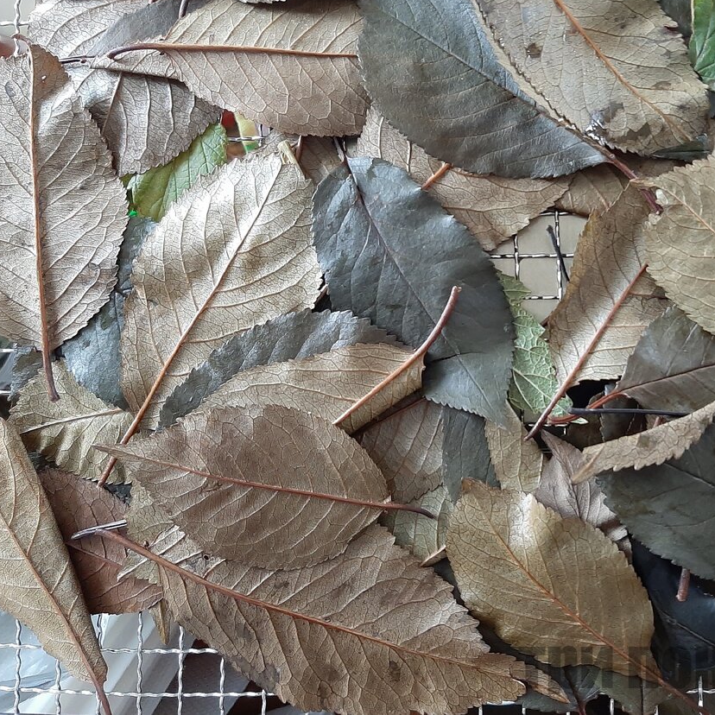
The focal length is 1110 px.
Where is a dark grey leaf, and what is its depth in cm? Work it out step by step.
Location: (417, 281)
Opposite edges: (336, 169), (503, 414)
Size in pixels = √((503 - 336)² + (414 - 169)²) = 297 px
Real size ≈ 8.1 cm
Distance from the camera = focal length × real size / size in pixels = 1110 × 8.1 / 297 = 30.3 cm
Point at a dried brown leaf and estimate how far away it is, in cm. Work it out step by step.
Location: (346, 632)
Opposite edges: (166, 591), (521, 669)
Size in pixels = √((521 - 166)² + (669 - 591)²) = 363 px
Real size ≈ 9.8 cm
Distance from the camera = focal length × real size / size in pixels = 1110 × 9.8 / 363 = 30.0 cm
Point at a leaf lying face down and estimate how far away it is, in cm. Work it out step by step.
Location: (35, 205)
Opposite edges: (23, 53), (51, 395)
Size in pixels = √((51 - 23)² + (395 - 53)²) = 343 px
Real size ≈ 9.8 cm
Distance from the camera = focal length × real size / size in pixels = 1110 × 9.8 / 343 = 31.7 cm
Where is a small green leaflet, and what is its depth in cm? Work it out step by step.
Location: (529, 357)
Opposite edges: (511, 275), (541, 410)
Size in pixels = √((541 - 511)² + (410 - 275)²) = 138 px
Real size ≈ 3.8 cm
Distance from the camera = focal length × real size / size in pixels = 1110 × 3.8 / 138 = 30.6 cm
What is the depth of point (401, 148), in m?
0.313
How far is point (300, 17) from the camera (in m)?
0.317
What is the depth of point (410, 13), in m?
0.307
